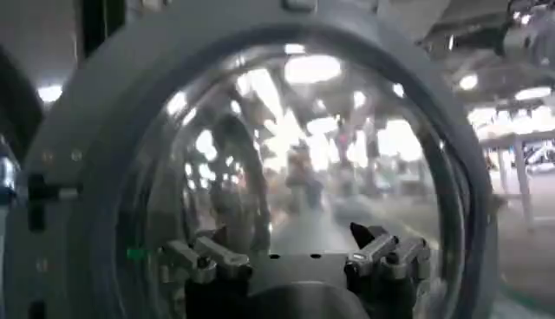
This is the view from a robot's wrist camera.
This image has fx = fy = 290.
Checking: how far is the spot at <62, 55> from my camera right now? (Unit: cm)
Roughly 28.6 cm.
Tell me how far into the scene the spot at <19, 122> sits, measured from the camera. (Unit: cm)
Roughly 24.8 cm.
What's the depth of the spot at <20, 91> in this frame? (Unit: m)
Roughly 0.246 m.
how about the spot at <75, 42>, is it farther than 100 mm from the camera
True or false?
True.
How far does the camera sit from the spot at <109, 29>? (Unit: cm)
Roughly 39.3 cm.
